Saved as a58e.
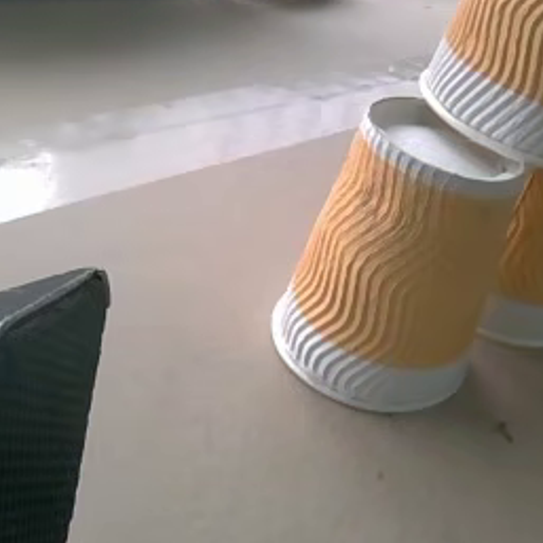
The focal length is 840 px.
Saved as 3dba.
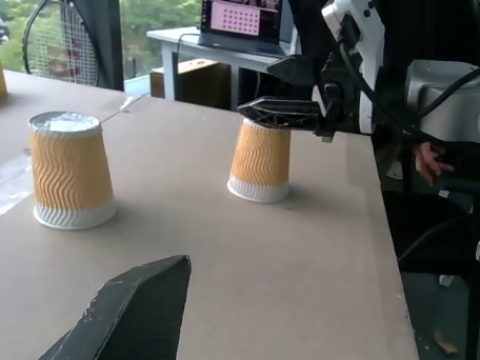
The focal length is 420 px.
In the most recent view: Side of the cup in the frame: left.
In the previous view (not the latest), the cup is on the right.
